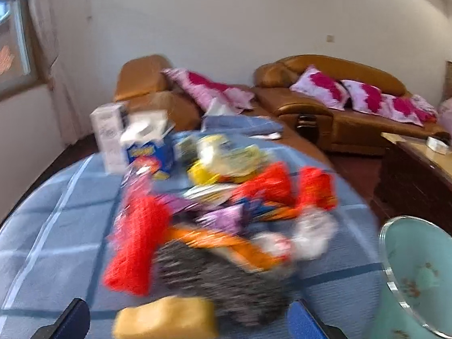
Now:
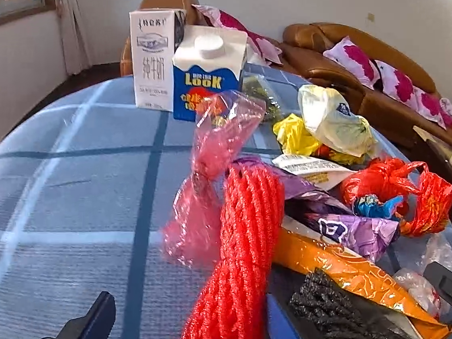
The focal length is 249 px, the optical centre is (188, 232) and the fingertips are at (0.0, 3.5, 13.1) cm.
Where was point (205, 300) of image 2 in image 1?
[118, 265]
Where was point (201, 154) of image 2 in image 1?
[128, 198]
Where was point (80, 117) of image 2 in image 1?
[72, 186]
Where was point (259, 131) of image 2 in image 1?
[186, 176]
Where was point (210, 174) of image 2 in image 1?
[134, 208]
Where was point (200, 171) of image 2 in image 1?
[128, 207]
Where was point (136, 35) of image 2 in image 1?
[98, 128]
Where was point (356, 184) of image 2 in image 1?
[238, 193]
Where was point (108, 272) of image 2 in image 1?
[85, 262]
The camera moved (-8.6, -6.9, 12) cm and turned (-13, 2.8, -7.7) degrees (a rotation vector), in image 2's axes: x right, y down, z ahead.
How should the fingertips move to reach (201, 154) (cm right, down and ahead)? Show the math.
Match in image 1: (128, 198)
Lens distortion: small
Corrected for the turn = (128, 198) rotated by (13, -2.8, 7.7) degrees = (120, 127)
Parallax in x = 120 − 201 = -81 px
Pixels from centre = 120 − 188 = -68 px
Depth = (focal length × move right − pixels from centre × move ahead) ÷ parallax = (249 × (-8.6) − (-68) × 12) ÷ (-81) = (-2141.4 − (-816)) ÷ (-81) = -1325.4 ÷ (-81) = 16.4 cm
Right of the camera ≈ 0.9 cm
Down from the camera ≈ -5.3 cm
Offset = (right, down, depth) − fingertips = (0.9, -5.3, 16.4) − (0.0, 3.5, 13.1) = (0.9, -8.8, 3.3) cm
Would the fingertips close on that exact spot? no
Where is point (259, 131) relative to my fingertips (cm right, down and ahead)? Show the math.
Match in image 1: (186, 176)
Lens distortion: too large to triangulate
Estimated depth ≈ 25.9 cm
Right of the camera ≈ 8.1 cm
Down from the camera ≈ -11.6 cm
Offset = (right, down, depth) − fingertips = (8.1, -11.6, 25.9) − (0.0, 3.5, 13.1) = (8.1, -15.1, 12.8) cm
Would the fingertips close on that exact spot? no
